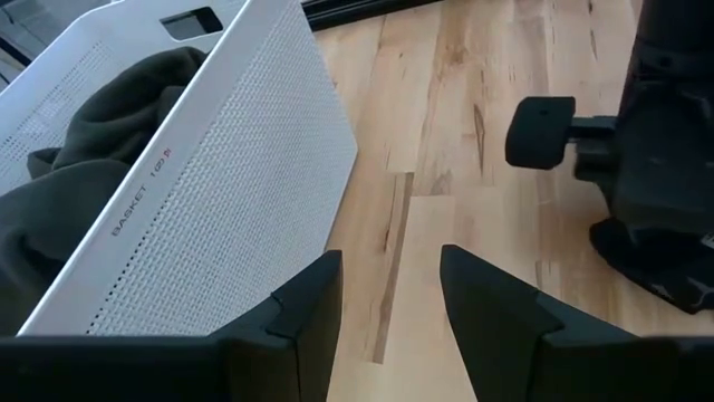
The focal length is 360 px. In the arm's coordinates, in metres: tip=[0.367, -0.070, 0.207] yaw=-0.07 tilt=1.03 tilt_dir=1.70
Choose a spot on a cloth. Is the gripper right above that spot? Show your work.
Cloth: at (115, 122)
Going straight down, the gripper lands at: (462, 391)
Gap right in the image ~ -0.204 m
Gap up in the image ~ 0.156 m
Image right, in the arm's axes = (cos(yaw), sin(yaw)) = (cos(-0.07), sin(-0.07)) = (0.998, -0.070)
Image up, in the arm's axes = (-sin(yaw), cos(yaw)) = (0.070, 0.998)
Move = gap right * image right + gap up * image up = -0.204 * (0.998, -0.070) + 0.156 * (0.070, 0.998) = (-0.193, 0.170) m
Target = tip + move = (0.367, -0.070) + (-0.193, 0.170) = (0.174, 0.100) m
Length of the move = sqrt((-0.193)**2 + 0.170**2) = 0.257 m
Lined up (within 0.02 m)? 0.257 >= 0.02, so no
